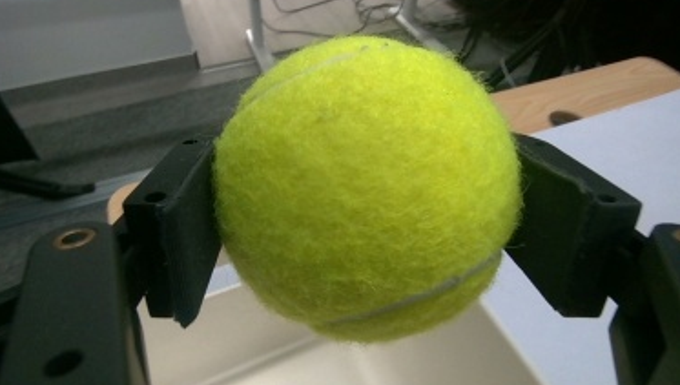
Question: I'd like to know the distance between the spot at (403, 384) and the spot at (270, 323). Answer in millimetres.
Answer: 93 millimeters

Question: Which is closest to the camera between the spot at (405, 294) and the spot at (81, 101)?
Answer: the spot at (405, 294)

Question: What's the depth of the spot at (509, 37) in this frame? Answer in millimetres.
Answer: 1871 millimeters

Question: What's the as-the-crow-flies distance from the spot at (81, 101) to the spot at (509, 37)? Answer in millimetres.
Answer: 1864 millimeters

